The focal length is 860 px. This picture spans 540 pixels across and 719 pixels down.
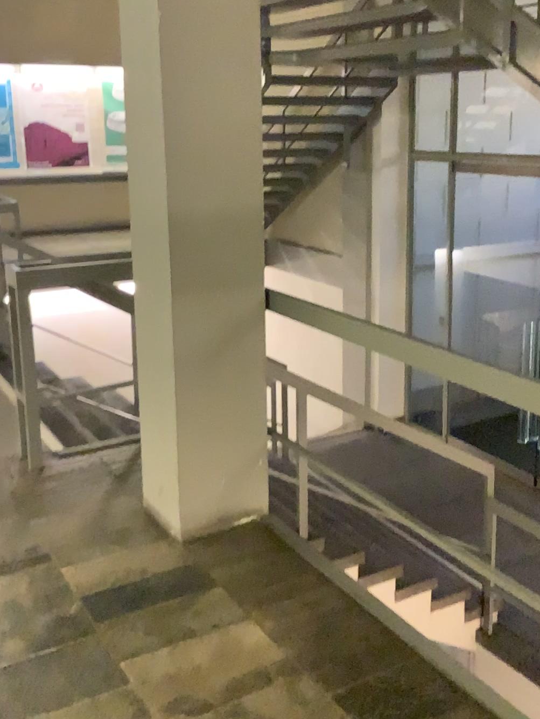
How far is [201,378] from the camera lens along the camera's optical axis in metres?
3.12

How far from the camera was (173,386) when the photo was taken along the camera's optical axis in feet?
10.2

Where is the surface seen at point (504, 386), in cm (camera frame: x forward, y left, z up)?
(214, -59, -7)

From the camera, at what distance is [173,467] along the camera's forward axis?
3184 mm

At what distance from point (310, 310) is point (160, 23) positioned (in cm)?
109

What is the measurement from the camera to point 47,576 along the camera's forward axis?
297 cm

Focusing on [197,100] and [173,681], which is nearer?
[173,681]

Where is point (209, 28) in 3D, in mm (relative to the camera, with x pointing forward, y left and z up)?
(2805, 205, 1109)

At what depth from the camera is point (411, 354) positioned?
96.4 inches

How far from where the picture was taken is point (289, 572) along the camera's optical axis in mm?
2962

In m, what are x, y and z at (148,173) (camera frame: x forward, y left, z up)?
(3.01, 0.43, 0.66)

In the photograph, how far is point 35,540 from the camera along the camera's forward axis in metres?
3.22

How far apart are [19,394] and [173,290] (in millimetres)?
1287

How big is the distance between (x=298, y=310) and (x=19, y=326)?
58.0 inches

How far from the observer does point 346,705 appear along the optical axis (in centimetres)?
232

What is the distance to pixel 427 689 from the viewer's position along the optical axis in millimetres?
2359

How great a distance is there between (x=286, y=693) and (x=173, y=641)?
411 millimetres

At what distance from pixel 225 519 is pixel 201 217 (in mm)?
1142

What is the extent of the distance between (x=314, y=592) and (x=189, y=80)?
5.71 feet
